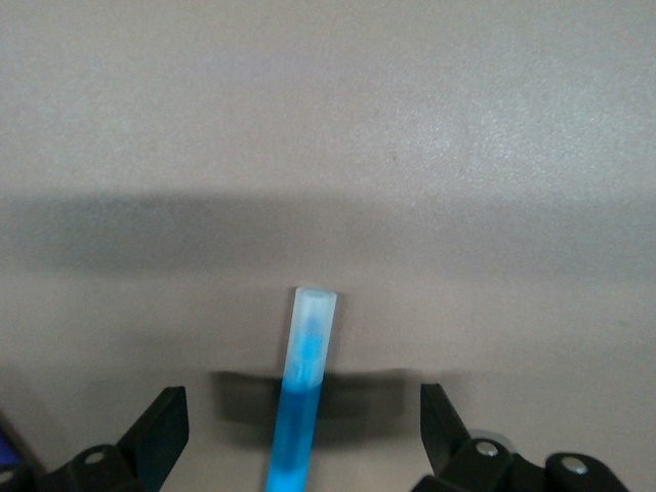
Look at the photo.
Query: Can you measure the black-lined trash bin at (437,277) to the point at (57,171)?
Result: Can't see any black-lined trash bin
